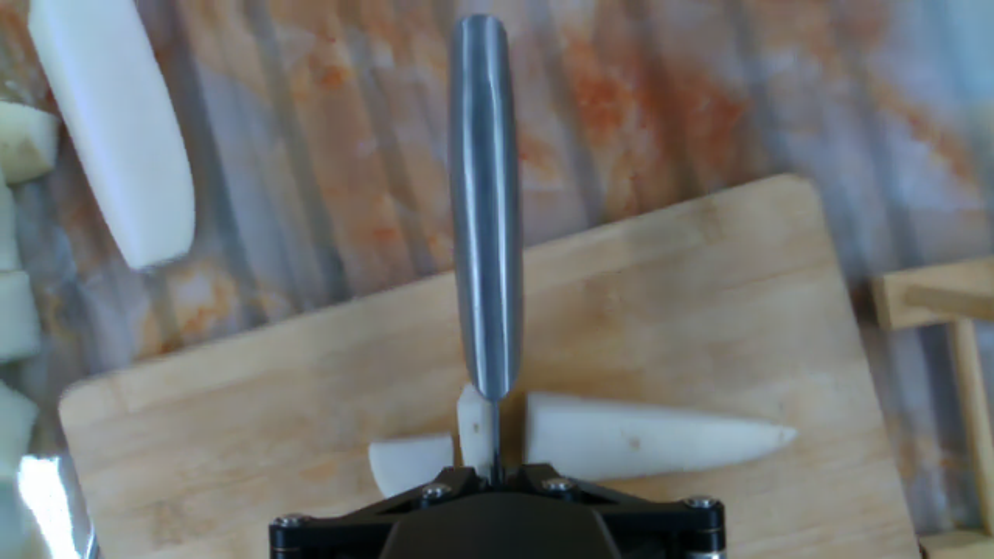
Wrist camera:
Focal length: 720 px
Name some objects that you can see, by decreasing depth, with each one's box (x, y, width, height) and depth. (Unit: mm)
- white radish piece: [28, 0, 166, 269]; 305 mm
- white radish piece: [368, 433, 86, 65]; 292 mm
- wooden cutting board: [61, 175, 857, 384]; 289 mm
- white radish piece: [525, 393, 272, 88]; 273 mm

